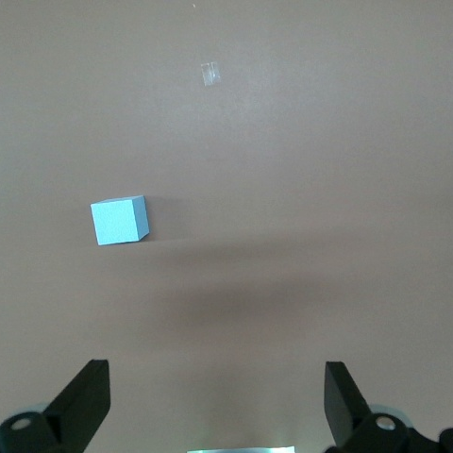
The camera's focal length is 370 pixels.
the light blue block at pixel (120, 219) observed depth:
20.2 inches
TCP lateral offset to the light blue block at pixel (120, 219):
6.3 inches to the left
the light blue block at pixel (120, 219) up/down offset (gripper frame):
1.9 inches up
